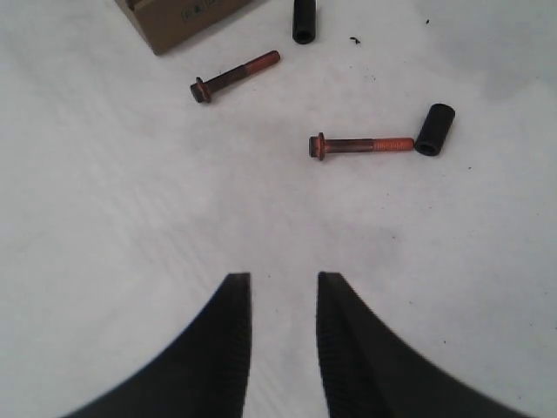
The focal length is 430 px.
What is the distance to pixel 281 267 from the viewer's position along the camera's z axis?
0.284 metres

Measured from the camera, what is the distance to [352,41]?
0.337m

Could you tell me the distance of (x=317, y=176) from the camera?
303 mm

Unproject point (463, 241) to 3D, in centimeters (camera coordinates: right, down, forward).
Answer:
(12.1, 3.4, 28.3)

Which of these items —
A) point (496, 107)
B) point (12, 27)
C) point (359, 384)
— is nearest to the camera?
point (359, 384)

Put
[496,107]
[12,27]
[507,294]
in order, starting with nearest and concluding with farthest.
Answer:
[507,294]
[496,107]
[12,27]

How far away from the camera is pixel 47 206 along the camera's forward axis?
1.005ft

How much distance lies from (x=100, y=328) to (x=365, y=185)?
19.8cm

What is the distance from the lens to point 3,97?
33.6 centimetres

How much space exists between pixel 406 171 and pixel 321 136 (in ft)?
0.211

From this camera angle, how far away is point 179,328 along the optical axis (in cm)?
27.5

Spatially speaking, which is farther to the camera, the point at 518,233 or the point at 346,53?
the point at 346,53

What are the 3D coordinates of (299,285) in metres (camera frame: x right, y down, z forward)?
(0.013, 0.062, 0.279)

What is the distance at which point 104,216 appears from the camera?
0.302 meters

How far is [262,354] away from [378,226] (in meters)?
0.111

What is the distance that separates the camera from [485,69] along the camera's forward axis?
323 mm

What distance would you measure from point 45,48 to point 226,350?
0.354 m

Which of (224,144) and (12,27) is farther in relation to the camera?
(12,27)

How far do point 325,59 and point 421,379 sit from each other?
295 mm

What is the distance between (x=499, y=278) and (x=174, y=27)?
287 mm

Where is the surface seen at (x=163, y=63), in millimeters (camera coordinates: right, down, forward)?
(-91, -100, 340)

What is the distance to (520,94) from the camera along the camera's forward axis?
315 millimetres

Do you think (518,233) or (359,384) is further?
(518,233)
